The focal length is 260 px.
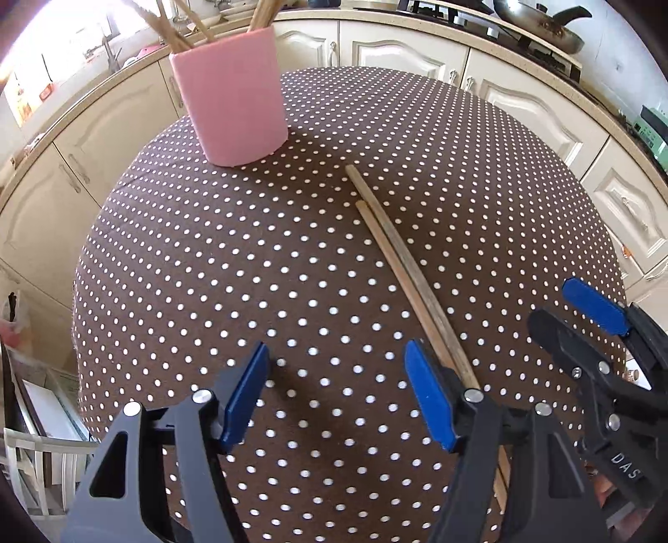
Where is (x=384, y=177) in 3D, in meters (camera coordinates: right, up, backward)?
(0.036, 0.076, -0.177)

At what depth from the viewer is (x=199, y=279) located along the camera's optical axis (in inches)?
5.57

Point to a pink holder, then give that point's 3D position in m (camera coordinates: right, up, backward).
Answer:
(231, 95), at (-0.070, 0.124, -0.130)

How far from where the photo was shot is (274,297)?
5.36 inches

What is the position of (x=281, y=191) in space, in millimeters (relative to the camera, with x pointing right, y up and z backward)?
(-38, 62, -171)

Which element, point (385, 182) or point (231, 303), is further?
point (385, 182)

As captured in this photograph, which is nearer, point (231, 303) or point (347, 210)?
point (231, 303)

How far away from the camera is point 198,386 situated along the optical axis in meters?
0.11

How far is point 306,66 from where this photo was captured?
68.9 cm

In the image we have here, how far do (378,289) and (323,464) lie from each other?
0.10m

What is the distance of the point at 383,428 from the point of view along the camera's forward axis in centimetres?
10.6

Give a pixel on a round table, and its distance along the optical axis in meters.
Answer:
(208, 259), 0.148 meters

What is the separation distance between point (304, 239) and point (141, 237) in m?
0.13

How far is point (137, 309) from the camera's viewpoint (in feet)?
0.43

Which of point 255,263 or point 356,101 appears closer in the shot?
point 255,263

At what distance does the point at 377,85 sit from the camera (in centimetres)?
26.6

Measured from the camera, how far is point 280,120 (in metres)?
0.17

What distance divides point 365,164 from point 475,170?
10.2 cm

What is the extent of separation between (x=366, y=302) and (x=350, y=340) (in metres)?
0.02
